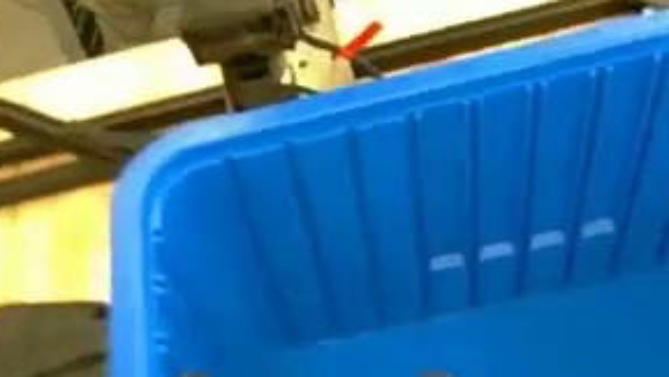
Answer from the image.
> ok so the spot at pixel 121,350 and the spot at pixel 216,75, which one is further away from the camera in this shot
the spot at pixel 216,75
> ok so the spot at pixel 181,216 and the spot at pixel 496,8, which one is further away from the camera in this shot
the spot at pixel 496,8
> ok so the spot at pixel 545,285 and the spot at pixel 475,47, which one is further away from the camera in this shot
the spot at pixel 475,47
